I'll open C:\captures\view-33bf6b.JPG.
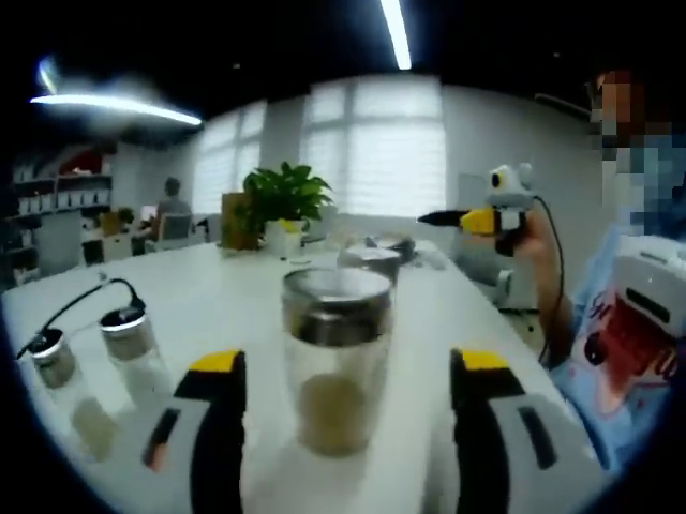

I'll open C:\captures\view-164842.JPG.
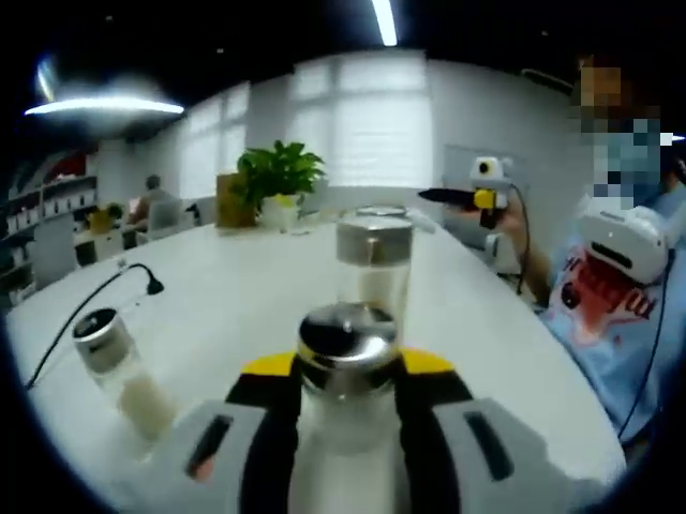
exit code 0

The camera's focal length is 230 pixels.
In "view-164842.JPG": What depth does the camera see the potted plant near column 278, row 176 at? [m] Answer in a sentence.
The distance from the camera to the potted plant near column 278, row 176 is 0.82 m.
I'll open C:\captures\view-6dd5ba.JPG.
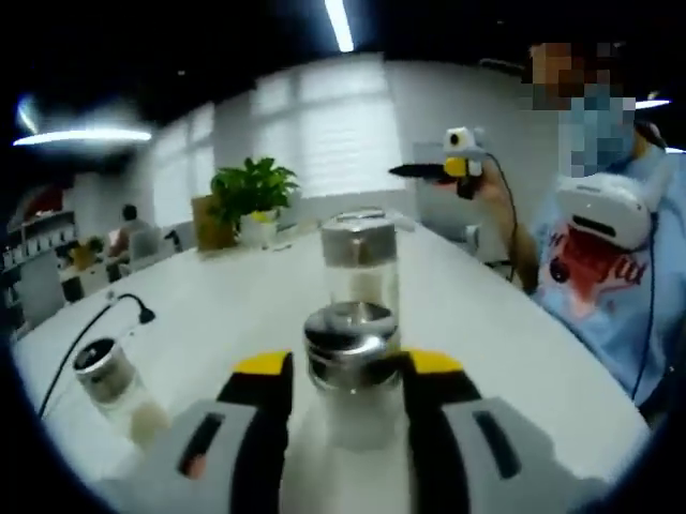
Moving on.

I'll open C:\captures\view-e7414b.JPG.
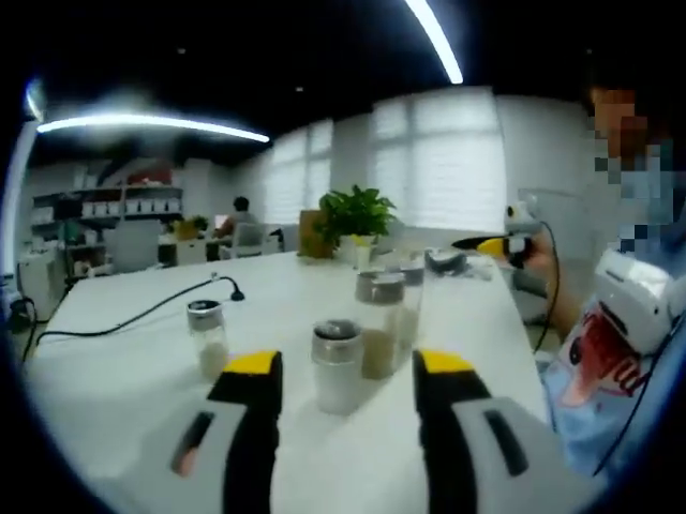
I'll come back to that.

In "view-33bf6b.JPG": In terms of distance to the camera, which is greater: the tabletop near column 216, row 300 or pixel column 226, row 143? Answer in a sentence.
Comparing how far the tabletop near column 216, row 300 and pixel column 226, row 143 are from the camera, the farther is pixel column 226, row 143.
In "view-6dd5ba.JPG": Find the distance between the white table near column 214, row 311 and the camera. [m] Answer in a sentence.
Along the camera's viewing axis, the white table near column 214, row 311 is 0.31 m out.
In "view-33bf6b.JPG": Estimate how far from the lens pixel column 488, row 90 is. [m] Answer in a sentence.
The camera sees pixel column 488, row 90 at a depth of 1.75 m.
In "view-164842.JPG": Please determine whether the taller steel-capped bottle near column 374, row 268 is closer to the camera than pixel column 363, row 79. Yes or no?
Yes.
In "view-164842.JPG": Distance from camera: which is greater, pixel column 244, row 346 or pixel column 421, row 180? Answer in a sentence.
Comparing pixel column 421, row 180 and pixel column 244, row 346, the more distant object is pixel column 421, row 180.
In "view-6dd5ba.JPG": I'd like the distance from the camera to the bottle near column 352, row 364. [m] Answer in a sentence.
The distance between the lens and the bottle near column 352, row 364 is 0.08 m.
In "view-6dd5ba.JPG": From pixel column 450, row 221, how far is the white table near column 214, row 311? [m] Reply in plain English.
Straight-line distance, pixel column 450, row 221 to the white table near column 214, row 311: 2.11 m.
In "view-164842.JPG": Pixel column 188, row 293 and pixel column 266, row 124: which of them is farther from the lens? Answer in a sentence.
Looking at pixel column 188, row 293 and pixel column 266, row 124, the one further back is pixel column 266, row 124.
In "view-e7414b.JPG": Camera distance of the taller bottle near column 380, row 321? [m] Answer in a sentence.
The distance between the camera and the taller bottle near column 380, row 321 comes out to 0.23 m.
